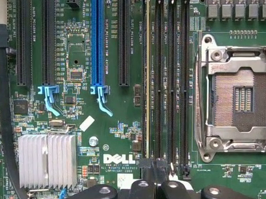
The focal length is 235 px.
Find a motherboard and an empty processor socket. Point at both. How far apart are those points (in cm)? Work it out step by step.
Motherboard: pixel (77, 30), depth ~ 19.1 cm
Empty processor socket: pixel (244, 98), depth ~ 18.6 cm
Offset in the image plane ~ 14.5 cm
Depth offset = 19.1 - 18.6 = 0.5 cm
Straight-line distance = sqrt(offset in the image plane**2 + depth offset**2) = sqrt(14.5**2 + 0.5**2) = 14.5 cm
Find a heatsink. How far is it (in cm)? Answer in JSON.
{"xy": [46, 160], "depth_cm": 18.7}
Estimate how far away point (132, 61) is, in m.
0.190
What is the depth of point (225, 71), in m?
0.182
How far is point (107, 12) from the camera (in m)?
0.190
